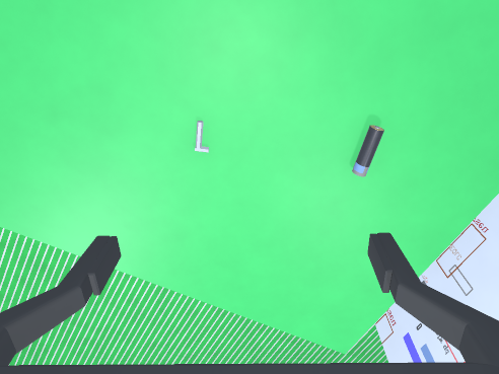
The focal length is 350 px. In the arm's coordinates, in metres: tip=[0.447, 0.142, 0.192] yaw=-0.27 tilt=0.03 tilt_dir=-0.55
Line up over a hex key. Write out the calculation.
Hex key: pixel (199, 138)
Going straight down, the gripper lands at: (250, 76)
Offset right in the image ≈ -0.065 m
Offset up in the image ≈ -0.074 m
Image right, in the arm's axes = (cos(yaw), sin(yaw)) = (cos(-0.27), sin(-0.27)) = (0.964, -0.267)
Image up, in the arm's axes = (-sin(yaw), cos(yaw)) = (0.267, 0.964)
Move = offset right × image right + offset up × image up = -0.065 × (0.964, -0.267) + (-0.074) × (0.267, 0.964) = (-0.082, -0.054) m
New position = tip + move = (0.447, 0.142) + (-0.082, -0.054) = (0.365, 0.088) m
Length of the move = √((-0.082)² + (-0.054)²) = 0.098 m
Lined up to begin with (within 0.02 m)? 0.098 ≥ 0.02, so no
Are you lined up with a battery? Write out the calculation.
Battery: pixel (367, 150)
Going straight down, the gripper lands at: (250, 76)
Offset right in the image ≈ 0.142 m
Offset up in the image ≈ -0.092 m
Image right, in the arm's axes = (cos(yaw), sin(yaw)) = (cos(-0.27), sin(-0.27)) = (0.964, -0.267)
Image up, in the arm's axes = (-sin(yaw), cos(yaw)) = (0.267, 0.964)
Move = offset right × image right + offset up × image up = 0.142 × (0.964, -0.267) + (-0.092) × (0.267, 0.964) = (0.112, -0.127) m
New position = tip + move = (0.447, 0.142) + (0.112, -0.127) = (0.559, 0.015) m
Length of the move = √(0.112² + (-0.127)²) = 0.169 m
Lined up (within 0.02 m)? 0.169 ≥ 0.02, so no
